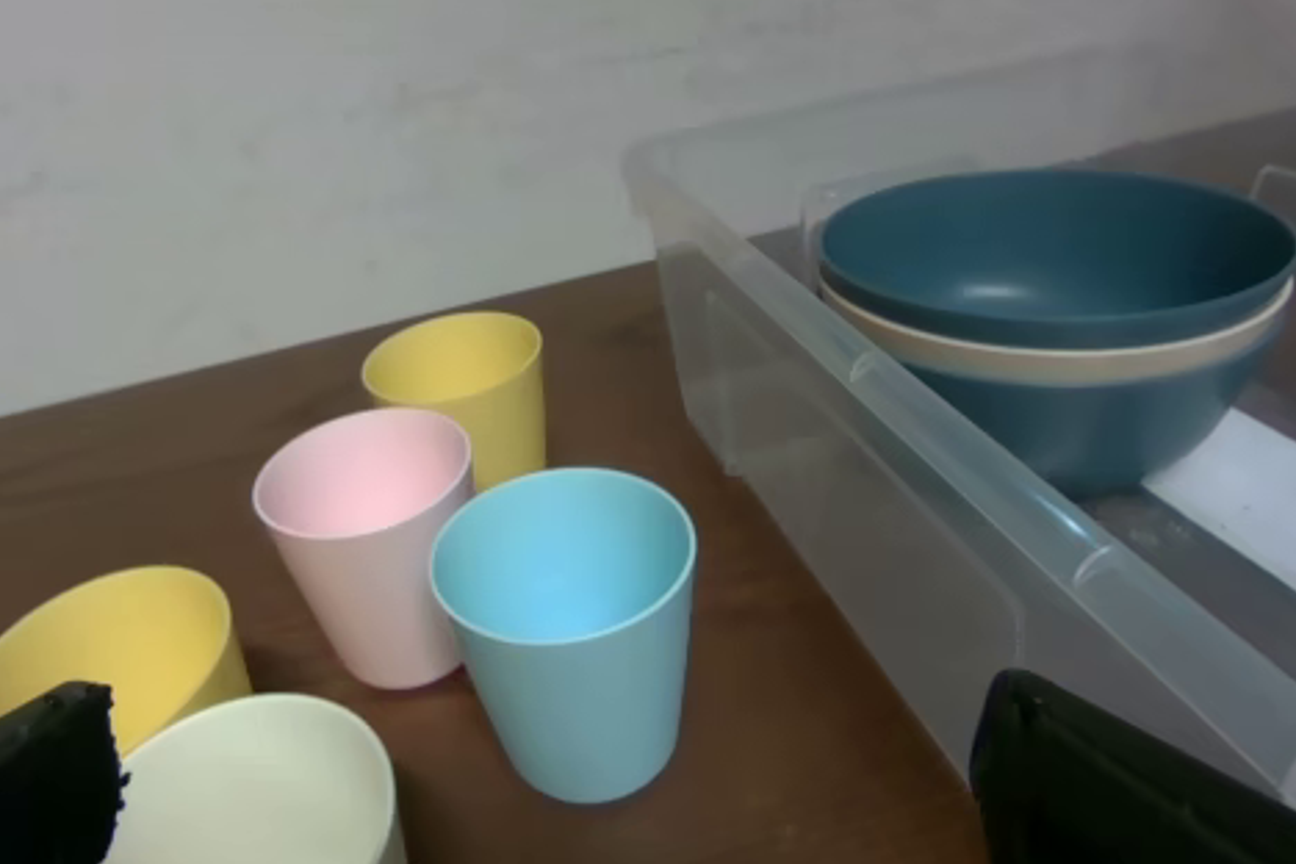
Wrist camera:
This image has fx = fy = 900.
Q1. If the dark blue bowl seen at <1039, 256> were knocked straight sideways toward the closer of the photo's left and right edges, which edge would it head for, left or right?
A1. right

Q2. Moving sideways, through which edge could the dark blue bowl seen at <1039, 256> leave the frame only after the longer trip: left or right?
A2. left

